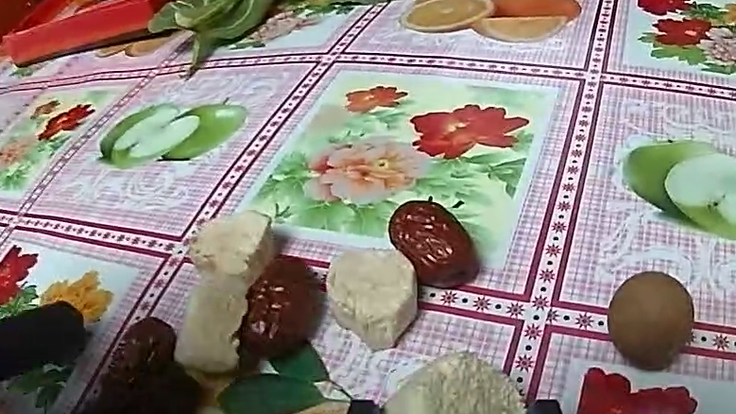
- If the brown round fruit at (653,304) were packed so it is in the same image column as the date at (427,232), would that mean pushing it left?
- Yes
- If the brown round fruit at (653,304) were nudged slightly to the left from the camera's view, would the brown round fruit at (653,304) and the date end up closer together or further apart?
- Closer together
